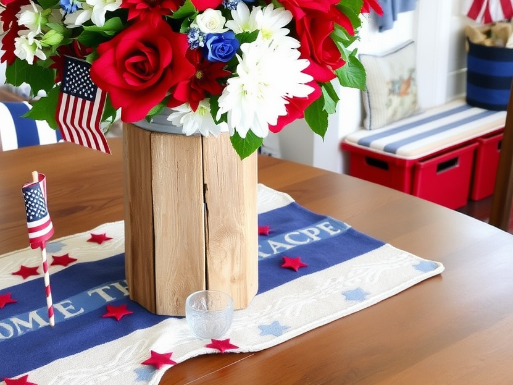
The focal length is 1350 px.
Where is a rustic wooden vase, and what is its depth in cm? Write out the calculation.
Pixel: (188, 218)
Edges: (175, 135), (183, 316)
Apparent size = sqrt((183 - 175)**2 + (316 - 135)**2) = 181 px
Physical size ~ 25.6 cm
Depth = focal length * physical size / apparent size = 1350 * 25.6 / 181 = 190.9 cm
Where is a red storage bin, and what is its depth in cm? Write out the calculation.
Pixel: (379, 167)
Edges: (341, 147), (410, 179)
Apparent size = sqrt((410 - 341)**2 + (179 - 147)**2) = 76 px
Physical size ~ 20.8 cm
Depth = focal length * physical size / apparent size = 1350 * 20.8 / 76 = 369.5 cm
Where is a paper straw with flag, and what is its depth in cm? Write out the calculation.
Pixel: (40, 227)
Edges: (33, 172), (51, 324)
Apparent size = sqrt((51 - 33)**2 + (324 - 172)**2) = 153 px
Physical size ~ 21.6 cm
Depth = focal length * physical size / apparent size = 1350 * 21.6 / 153 = 190.6 cm
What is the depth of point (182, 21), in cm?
182.0
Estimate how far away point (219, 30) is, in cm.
179.4
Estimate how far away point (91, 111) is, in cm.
189.4
